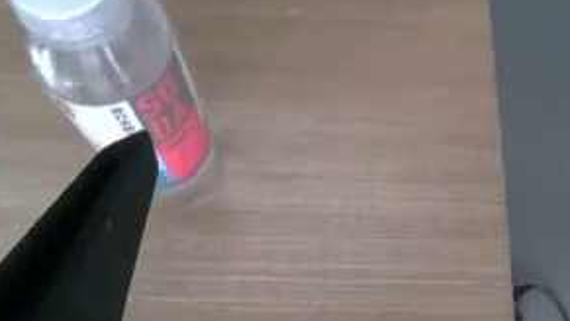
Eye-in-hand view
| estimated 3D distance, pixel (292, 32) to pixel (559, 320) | 87 cm. |
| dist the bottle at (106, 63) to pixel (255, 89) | 19 cm. |
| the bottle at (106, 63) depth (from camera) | 25 cm. |
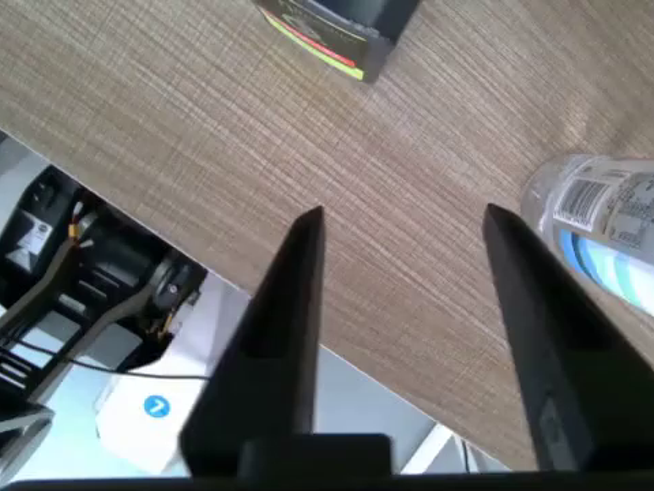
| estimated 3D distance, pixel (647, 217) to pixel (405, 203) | 12 cm. |
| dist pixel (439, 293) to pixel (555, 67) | 13 cm. |
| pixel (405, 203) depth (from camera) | 24 cm. |
